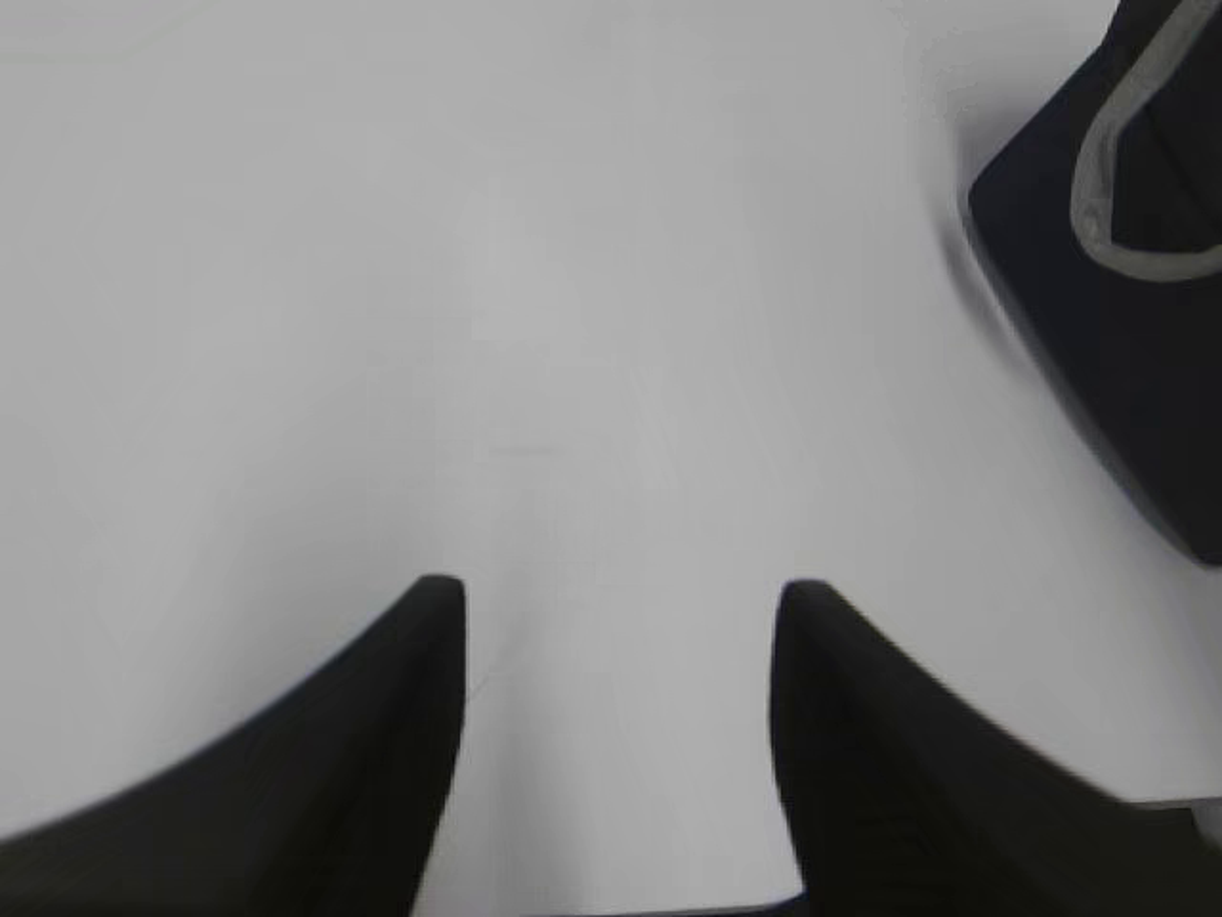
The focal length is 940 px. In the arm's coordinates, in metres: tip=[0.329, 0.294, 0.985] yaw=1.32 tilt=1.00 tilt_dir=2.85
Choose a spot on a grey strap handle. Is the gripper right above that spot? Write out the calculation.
Grey strap handle: at (1093, 199)
Spot straight below the gripper: (589, 909)
Gap right in the image ≈ 0.184 m
Gap up in the image ≈ 0.239 m
Image right, in the arm's axes = (cos(yaw), sin(yaw)) = (cos(1.32), sin(1.32)) = (0.248, 0.969)
Image up, in the arm's axes = (-sin(yaw), cos(yaw)) = (-0.969, 0.248)
Move = gap right × image right + gap up × image up = 0.184 × (0.248, 0.969) + 0.239 × (-0.969, 0.248) = (-0.186, 0.238) m
New position = tip + move = (0.329, 0.294) + (-0.186, 0.238) = (0.143, 0.532) m
Length of the move = √((-0.186)² + 0.238²) = 0.302 m
Lined up (within 0.02 m)? 0.302 ≥ 0.02, so no
